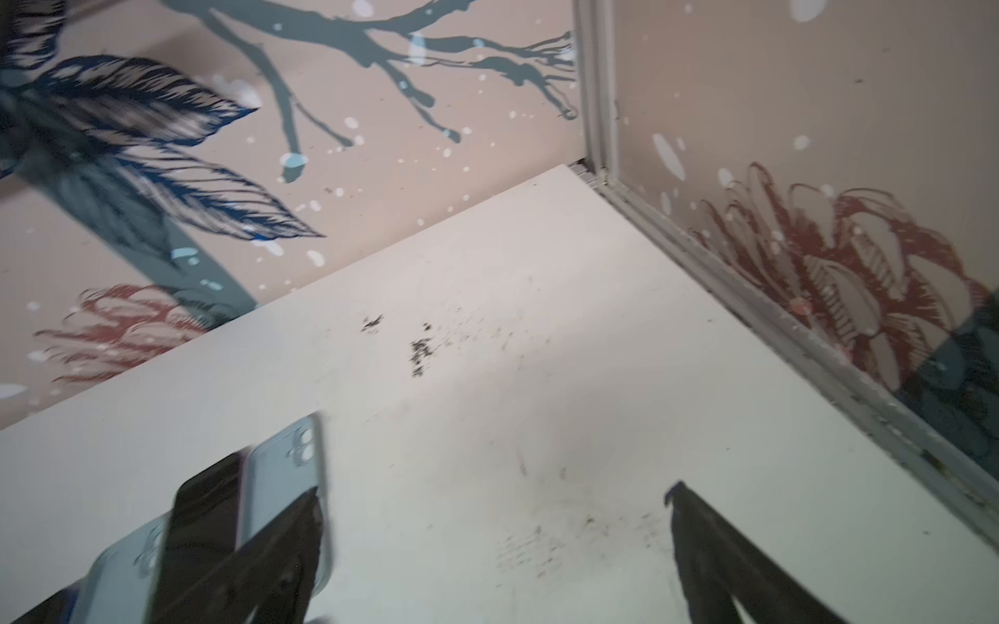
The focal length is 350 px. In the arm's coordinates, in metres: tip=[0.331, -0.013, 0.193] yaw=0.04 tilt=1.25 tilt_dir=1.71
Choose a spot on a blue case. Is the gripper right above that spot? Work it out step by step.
Blue case: pixel (286, 469)
Spot straight below the gripper: (580, 604)
Error right in the image ≈ -0.263 m
Error up in the image ≈ 0.100 m
Image right, in the arm's axes = (cos(yaw), sin(yaw)) = (cos(0.04), sin(0.04)) = (0.999, 0.040)
Image up, in the arm's axes = (-sin(yaw), cos(yaw)) = (-0.040, 0.999)
Move = error right · image right + error up · image up = -0.263 · (0.999, 0.040) + 0.100 · (-0.040, 0.999) = (-0.267, 0.089) m
New position = tip + move = (0.331, -0.013) + (-0.267, 0.089) = (0.064, 0.076) m
Distance to move = √((-0.267)² + 0.089²) = 0.281 m
Lined up (within 0.02 m)? 0.281 ≥ 0.02, so no
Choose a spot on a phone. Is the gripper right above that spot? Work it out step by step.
Phone: pixel (203, 523)
Spot straight below the gripper: (580, 604)
Error right in the image ≈ -0.329 m
Error up in the image ≈ 0.059 m
Image right, in the arm's axes = (cos(yaw), sin(yaw)) = (cos(0.04), sin(0.04)) = (0.999, 0.040)
Image up, in the arm's axes = (-sin(yaw), cos(yaw)) = (-0.040, 0.999)
Move = error right · image right + error up · image up = -0.329 · (0.999, 0.040) + 0.059 · (-0.040, 0.999) = (-0.331, 0.046) m
New position = tip + move = (0.331, -0.013) + (-0.331, 0.046) = (0.000, 0.033) m
Distance to move = √((-0.331)² + 0.046²) = 0.334 m
Lined up (within 0.02 m)? 0.334 ≥ 0.02, so no
